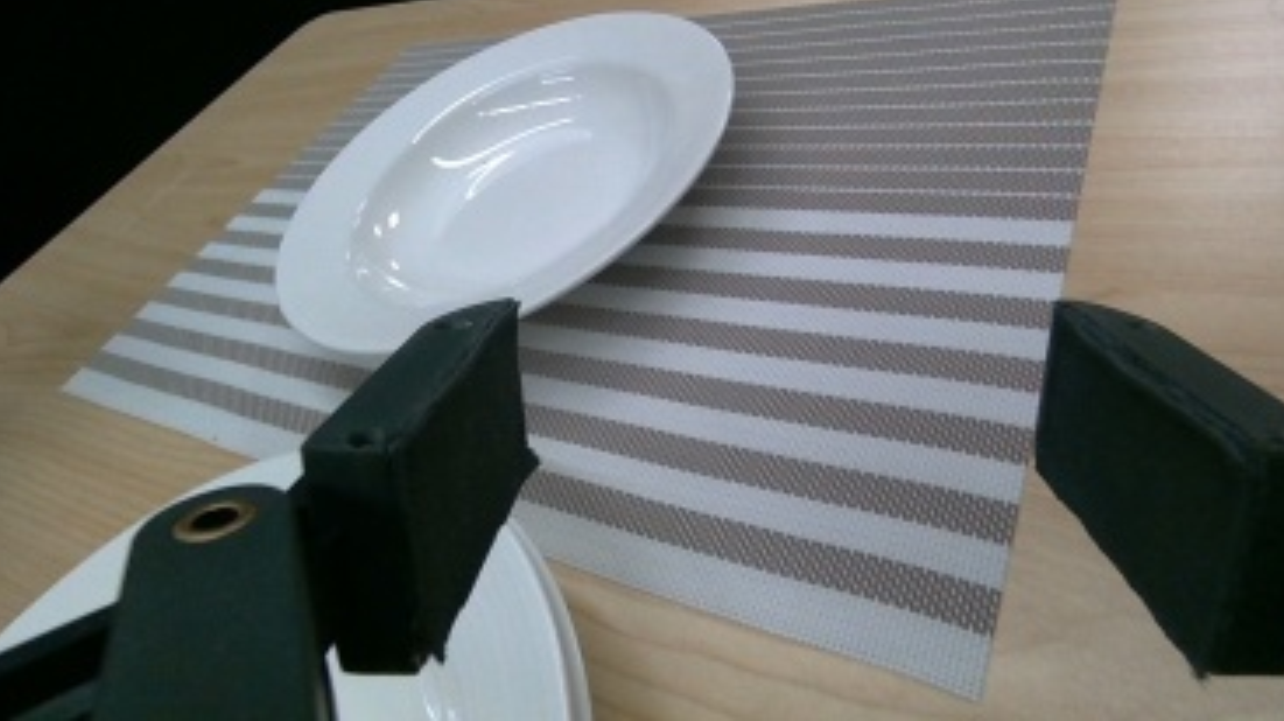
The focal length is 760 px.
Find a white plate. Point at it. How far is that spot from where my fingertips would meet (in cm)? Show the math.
Where the fingertips would meet: pixel (779, 344), depth ≈ 11.2 cm
White plate: pixel (526, 162), depth ≈ 36.9 cm
Forward = object depth - fingertip depth = 36.9 - 11.2 = 25.7 cm
Right of the fingertips ≈ -10.2 cm
Down from the fingertips ≈ -7.3 cm
Total distance = sqrt(forward^2 + right^2 + down^2) = sqrt(25.7^2 + (-10.2)^2 + (-7.3)^2) = 28.6 cm
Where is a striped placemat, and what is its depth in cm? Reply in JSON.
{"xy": [785, 372], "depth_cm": 24.4}
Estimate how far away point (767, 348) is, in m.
0.253
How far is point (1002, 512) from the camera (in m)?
0.193
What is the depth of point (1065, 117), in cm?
27.8
